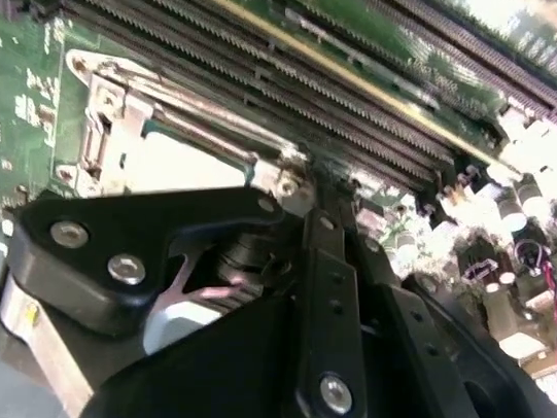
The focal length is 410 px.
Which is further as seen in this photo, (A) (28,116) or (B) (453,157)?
(A) (28,116)

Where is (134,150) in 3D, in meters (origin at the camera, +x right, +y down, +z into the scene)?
(-0.053, -0.021, 0.152)

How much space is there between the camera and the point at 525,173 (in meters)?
0.141

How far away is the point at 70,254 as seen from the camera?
70 millimetres

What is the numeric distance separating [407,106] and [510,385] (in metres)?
0.082

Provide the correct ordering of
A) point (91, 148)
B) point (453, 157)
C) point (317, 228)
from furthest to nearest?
1. point (91, 148)
2. point (453, 157)
3. point (317, 228)

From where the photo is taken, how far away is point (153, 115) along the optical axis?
0.142 meters

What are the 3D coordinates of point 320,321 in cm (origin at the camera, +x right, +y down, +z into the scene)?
(0.8, 2.1, 7.5)

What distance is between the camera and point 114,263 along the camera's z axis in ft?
0.239

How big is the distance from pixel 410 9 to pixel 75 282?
9.8 centimetres

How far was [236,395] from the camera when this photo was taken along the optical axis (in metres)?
0.062

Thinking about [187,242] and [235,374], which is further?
[187,242]

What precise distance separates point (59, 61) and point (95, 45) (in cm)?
1.7

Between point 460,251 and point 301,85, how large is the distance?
0.100 meters

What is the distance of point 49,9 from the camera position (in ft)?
0.382

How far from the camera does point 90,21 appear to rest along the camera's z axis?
125 mm

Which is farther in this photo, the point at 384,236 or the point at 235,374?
the point at 384,236

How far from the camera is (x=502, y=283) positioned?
164 millimetres

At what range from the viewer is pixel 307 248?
10.0cm

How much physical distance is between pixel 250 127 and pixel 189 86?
2.4 centimetres

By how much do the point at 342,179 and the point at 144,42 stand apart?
81 millimetres

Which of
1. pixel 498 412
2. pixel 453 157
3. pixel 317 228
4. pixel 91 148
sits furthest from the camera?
pixel 91 148

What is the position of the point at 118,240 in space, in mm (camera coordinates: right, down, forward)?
(-30, 6, 78)
